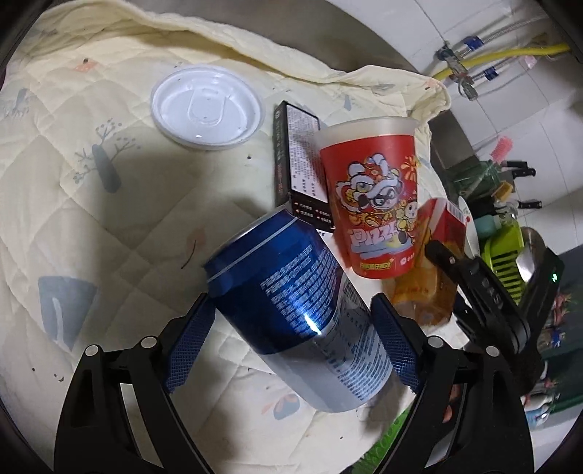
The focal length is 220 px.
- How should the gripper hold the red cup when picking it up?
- Grip its sides gently to avoid crushing it
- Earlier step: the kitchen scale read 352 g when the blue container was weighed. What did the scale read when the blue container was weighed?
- The scale read 352 g.
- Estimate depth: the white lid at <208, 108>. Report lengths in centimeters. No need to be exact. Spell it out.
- Fifteen centimetres
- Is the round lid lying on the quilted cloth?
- Yes, the round lid is lying on the quilted cloth.
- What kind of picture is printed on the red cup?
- Colorful cartoon characters
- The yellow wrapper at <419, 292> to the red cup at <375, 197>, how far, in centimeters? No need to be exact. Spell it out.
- Ten centimetres
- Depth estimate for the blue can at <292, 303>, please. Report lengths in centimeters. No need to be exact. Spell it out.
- Nine centimetres
